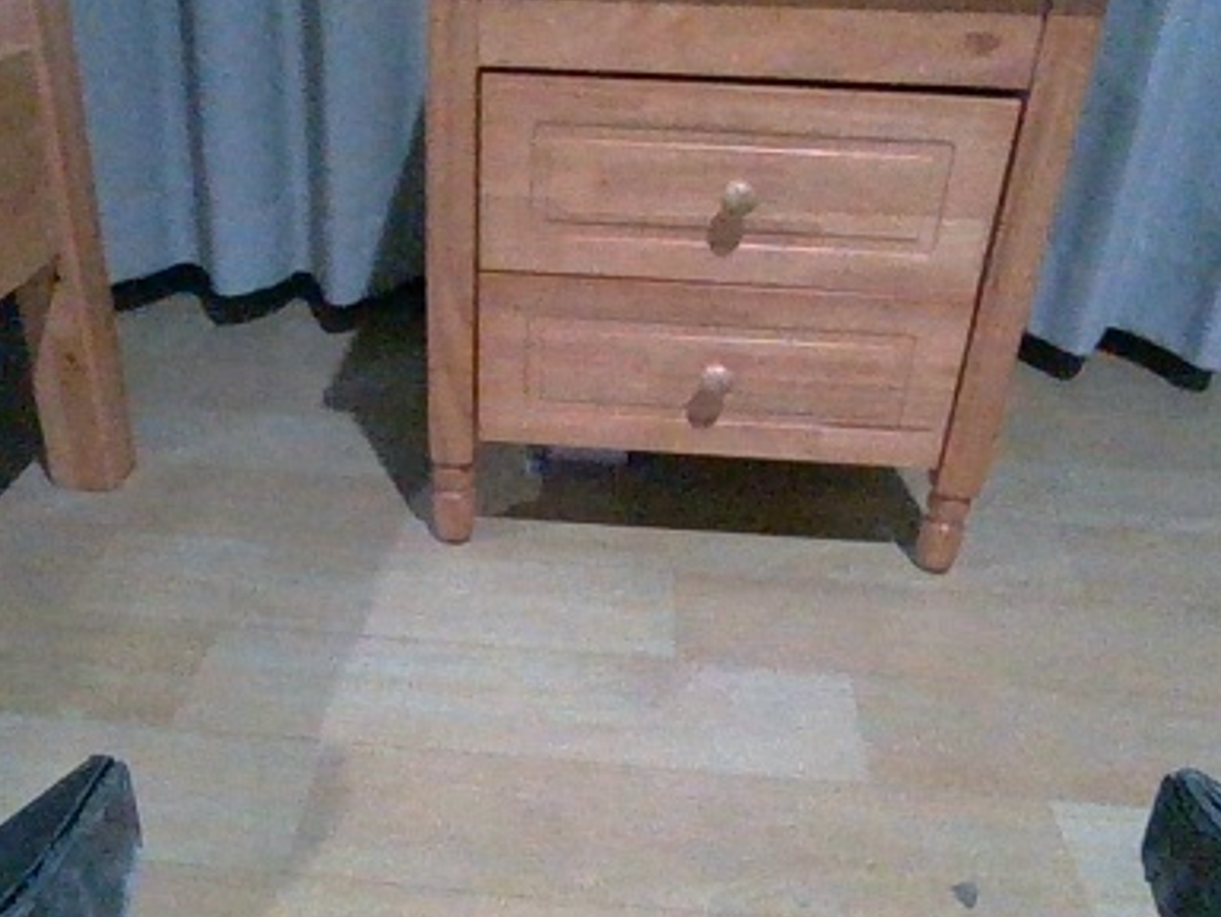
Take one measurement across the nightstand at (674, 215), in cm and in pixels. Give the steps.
Physical size ≈ 43.2 cm
Edges: (429, 201), (1044, 238)
Size in pixels = √((1044 - 429)² + (238 - 201)²) = 616 px
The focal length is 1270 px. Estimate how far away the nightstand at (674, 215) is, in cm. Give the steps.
Distance from the camera = focal length · physical size / size in pixels = 1270 · 43.2 / 616 = 89.1 cm
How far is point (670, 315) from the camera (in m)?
0.948
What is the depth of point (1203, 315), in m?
1.314
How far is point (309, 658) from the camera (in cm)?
94.5
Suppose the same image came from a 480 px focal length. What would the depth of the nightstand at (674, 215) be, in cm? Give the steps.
Distance from the camera = focal length · physical size / size in pixels = 480 · 43.2 / 616 = 33.7 cm
